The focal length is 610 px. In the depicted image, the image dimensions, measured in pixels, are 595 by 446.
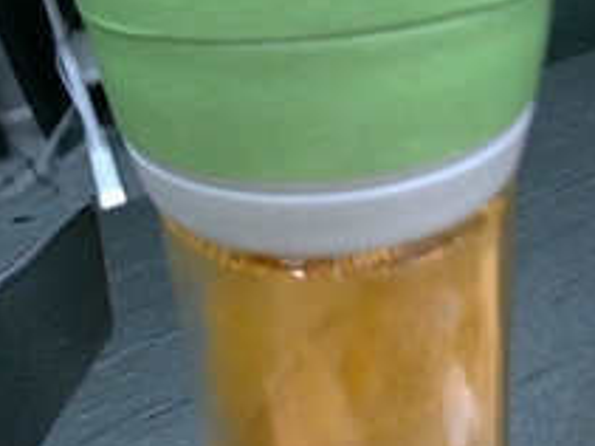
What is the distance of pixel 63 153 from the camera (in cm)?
203.2

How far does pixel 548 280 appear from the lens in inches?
17.54

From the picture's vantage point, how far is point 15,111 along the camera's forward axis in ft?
6.636

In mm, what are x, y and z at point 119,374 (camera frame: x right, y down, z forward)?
(-119, 102, 423)

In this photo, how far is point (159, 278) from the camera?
49.6 centimetres

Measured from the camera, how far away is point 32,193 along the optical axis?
1.920m

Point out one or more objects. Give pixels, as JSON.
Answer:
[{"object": "jar", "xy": [342, 342]}]

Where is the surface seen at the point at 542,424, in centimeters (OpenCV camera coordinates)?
(14.5, 11.9, 35.3)

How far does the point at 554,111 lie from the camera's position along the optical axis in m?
0.631

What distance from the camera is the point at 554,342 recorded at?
40.1 cm

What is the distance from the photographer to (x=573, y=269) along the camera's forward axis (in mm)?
451
